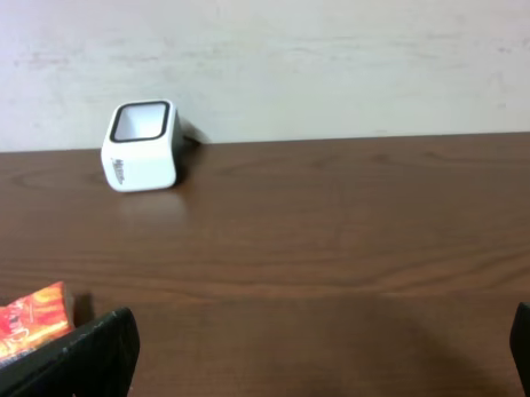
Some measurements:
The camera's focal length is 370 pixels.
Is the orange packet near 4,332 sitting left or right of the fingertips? Left
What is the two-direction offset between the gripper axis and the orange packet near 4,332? Left 0.230 m, down 0.125 m
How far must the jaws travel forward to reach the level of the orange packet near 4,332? ~0.131 m
